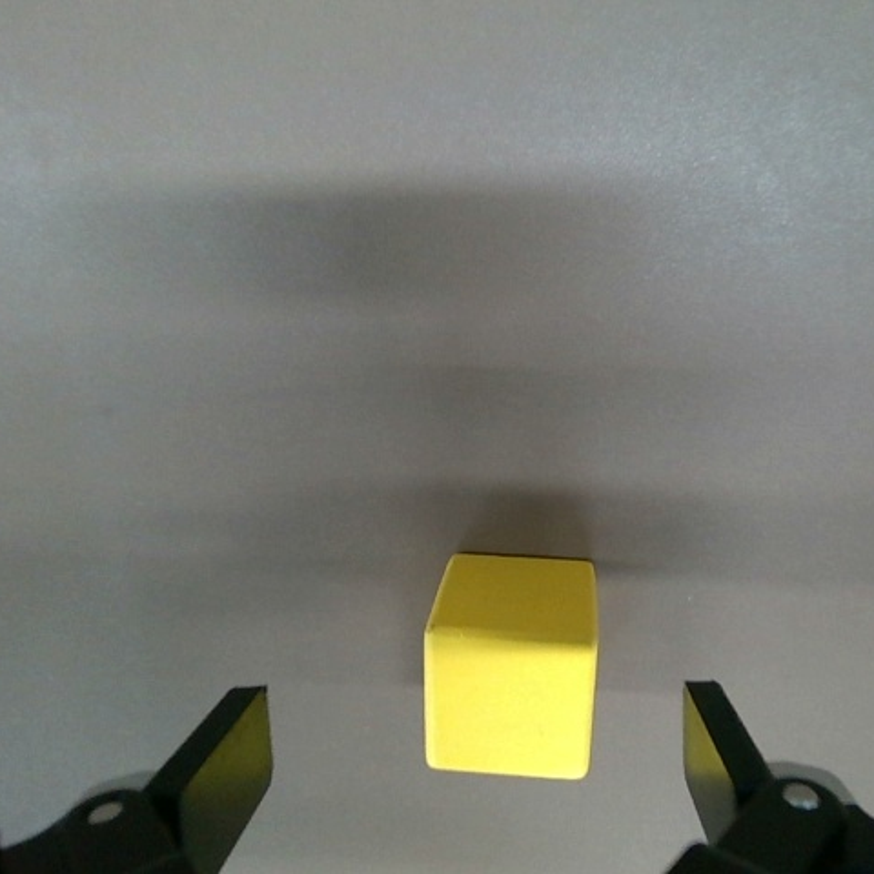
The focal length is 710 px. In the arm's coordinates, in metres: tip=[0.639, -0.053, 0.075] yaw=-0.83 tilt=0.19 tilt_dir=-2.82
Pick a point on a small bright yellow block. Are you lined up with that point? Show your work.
Small bright yellow block: at (512, 641)
Going straight down, the gripper lands at: (503, 564)
Error right in the picture: about 0.006 m
Error up in the picture: about -0.007 m
Picture right, in the arm's axes = (cos(yaw), sin(yaw)) = (cos(-0.83), sin(-0.83)) = (0.675, -0.738)
Picture up, in the arm's axes = (-sin(yaw), cos(yaw)) = (0.738, 0.675)
Move = error right * picture right + error up * picture up = 0.006 * (0.675, -0.738) + (-0.007) * (0.738, 0.675) = (-0.001, -0.009) m
Goal = tip + move = (0.639, -0.053) + (-0.001, -0.009) = (0.638, -0.062) m
Length of the move = sqrt((-0.001)^2 + (-0.009)^2) = 0.009 m
Lined up (within 0.02 m)? 0.009 < 0.02, so yes
